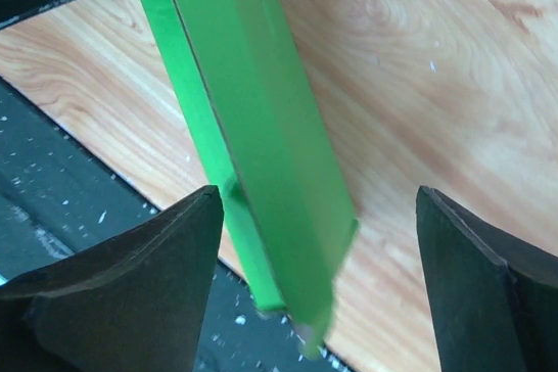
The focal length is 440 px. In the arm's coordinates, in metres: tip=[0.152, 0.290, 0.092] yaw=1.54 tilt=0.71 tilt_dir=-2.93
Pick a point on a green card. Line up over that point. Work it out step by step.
Green card: at (213, 11)
Spot straight below the gripper: (301, 197)
Offset right in the picture ≈ -0.025 m
Offset up in the picture ≈ 0.060 m
Picture right, in the arm's axes = (cos(yaw), sin(yaw)) = (cos(1.54), sin(1.54)) = (0.031, 1.000)
Picture up, in the arm's axes = (-sin(yaw), cos(yaw)) = (-1.000, 0.031)
Move = offset right · picture right + offset up · picture up = -0.025 · (0.031, 1.000) + 0.060 · (-1.000, 0.031) = (-0.061, -0.023) m
Target = tip + move = (0.152, 0.290) + (-0.061, -0.023) = (0.091, 0.267) m
Distance to move = √((-0.061)² + (-0.023)²) = 0.065 m
Already lined up (within 0.02 m)? 0.065 ≥ 0.02, so no
